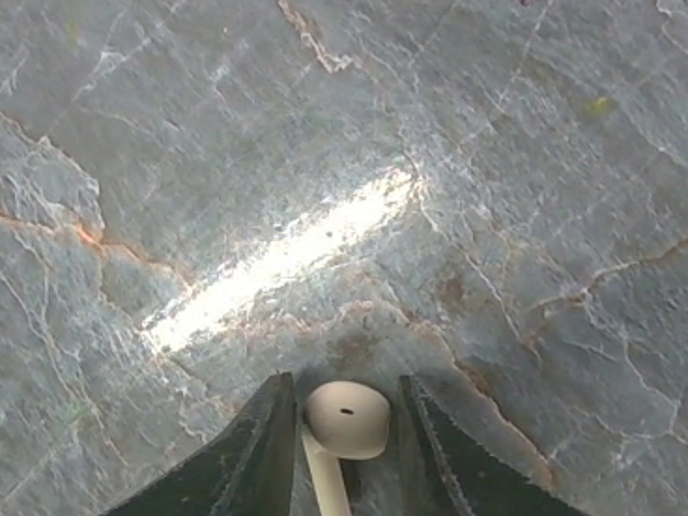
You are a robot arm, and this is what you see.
How long would a straight line from the spot at pixel (x=120, y=184) to the spot at pixel (x=81, y=475) be? Give it in cm.
Answer: 6.6 centimetres
depth from camera for the spot at pixel (x=406, y=350)
Give it in cm.
Answer: 15.2 centimetres
Is the spot at pixel (x=120, y=184) less than 30 centimetres from the camera?
Answer: yep
What distance is the spot at pixel (x=223, y=27) from the camera at? Give it in cm.
Answer: 16.1 centimetres
